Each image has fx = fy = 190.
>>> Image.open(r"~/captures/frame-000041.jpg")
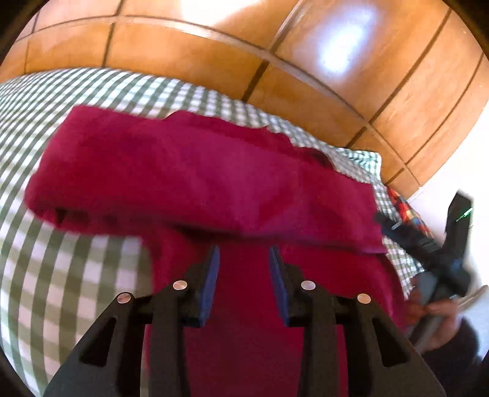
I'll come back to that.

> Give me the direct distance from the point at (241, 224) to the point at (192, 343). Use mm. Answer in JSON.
{"answer_mm": 103}
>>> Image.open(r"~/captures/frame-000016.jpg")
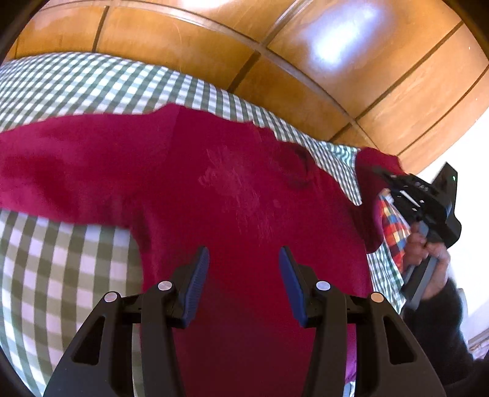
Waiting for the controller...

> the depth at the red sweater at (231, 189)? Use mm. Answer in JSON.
{"answer_mm": 218}
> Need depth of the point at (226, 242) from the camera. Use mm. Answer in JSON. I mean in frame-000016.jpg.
{"answer_mm": 181}
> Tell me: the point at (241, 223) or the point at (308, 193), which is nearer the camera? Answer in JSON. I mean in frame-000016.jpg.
{"answer": "point at (241, 223)"}
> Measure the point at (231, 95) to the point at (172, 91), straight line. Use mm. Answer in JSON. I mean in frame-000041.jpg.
{"answer_mm": 145}
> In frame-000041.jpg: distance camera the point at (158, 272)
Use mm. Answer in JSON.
{"answer_mm": 113}
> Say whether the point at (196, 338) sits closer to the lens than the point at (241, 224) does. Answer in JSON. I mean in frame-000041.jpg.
{"answer": true}
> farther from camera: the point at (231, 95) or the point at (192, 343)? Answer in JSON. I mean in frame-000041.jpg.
{"answer": "point at (231, 95)"}
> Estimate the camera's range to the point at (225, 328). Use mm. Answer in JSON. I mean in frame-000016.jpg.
{"answer_mm": 137}
